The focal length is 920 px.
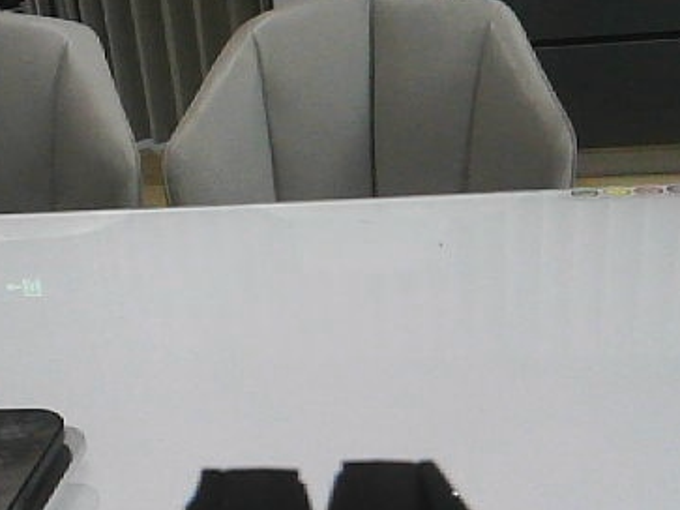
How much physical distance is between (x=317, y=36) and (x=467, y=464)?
0.80 metres

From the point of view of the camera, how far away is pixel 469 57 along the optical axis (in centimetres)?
111.1

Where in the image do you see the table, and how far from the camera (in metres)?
(489, 344), 0.594 metres

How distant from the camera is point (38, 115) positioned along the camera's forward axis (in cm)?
116.1

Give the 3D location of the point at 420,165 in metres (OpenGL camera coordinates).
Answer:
(0.099, 0.109, -1.145)

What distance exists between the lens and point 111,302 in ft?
2.28

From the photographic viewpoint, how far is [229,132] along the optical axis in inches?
44.20

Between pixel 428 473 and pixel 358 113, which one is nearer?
pixel 428 473

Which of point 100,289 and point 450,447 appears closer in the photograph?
point 450,447

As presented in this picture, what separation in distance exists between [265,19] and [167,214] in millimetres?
388

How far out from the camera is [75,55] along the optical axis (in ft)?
3.79

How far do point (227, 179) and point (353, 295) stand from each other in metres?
0.48

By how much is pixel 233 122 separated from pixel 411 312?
551mm

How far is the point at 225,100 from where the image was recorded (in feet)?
3.68

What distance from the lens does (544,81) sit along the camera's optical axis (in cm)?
105.6

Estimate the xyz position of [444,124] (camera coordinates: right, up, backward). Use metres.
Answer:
(0.126, 0.157, -1.127)

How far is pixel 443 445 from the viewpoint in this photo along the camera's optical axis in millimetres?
485

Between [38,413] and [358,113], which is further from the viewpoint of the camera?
[358,113]
